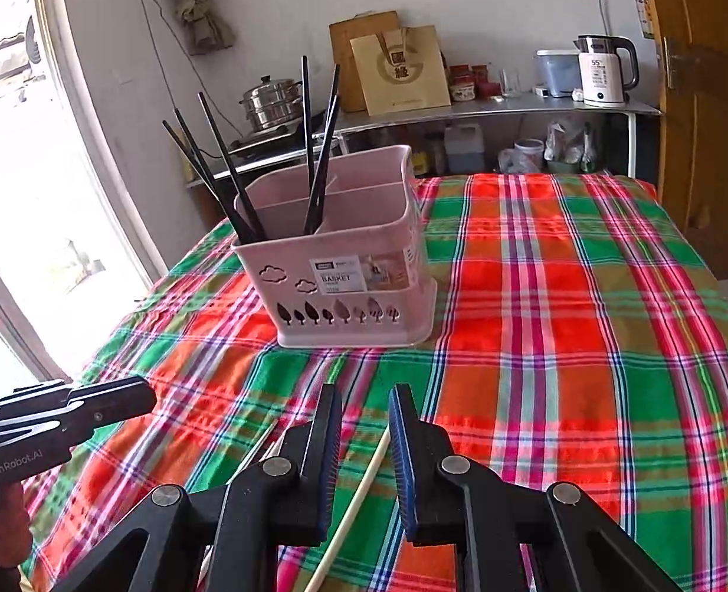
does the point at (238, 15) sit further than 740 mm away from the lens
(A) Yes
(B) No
A
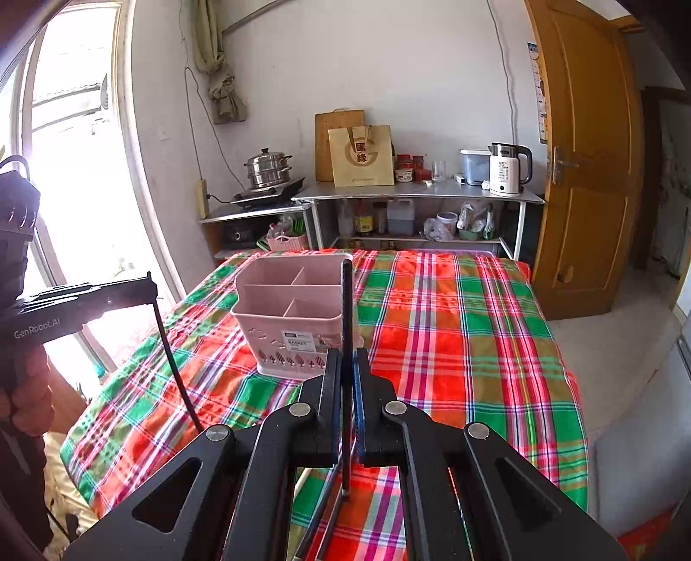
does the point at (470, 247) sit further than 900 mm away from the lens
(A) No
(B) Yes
B
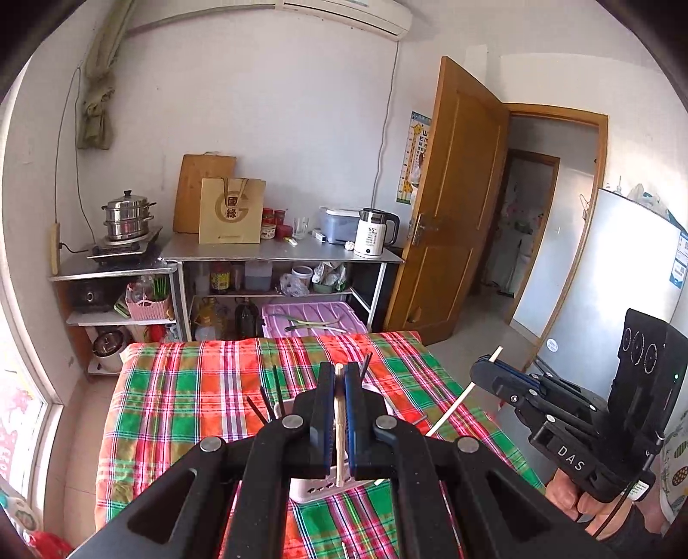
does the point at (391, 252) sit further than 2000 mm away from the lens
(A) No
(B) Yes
A
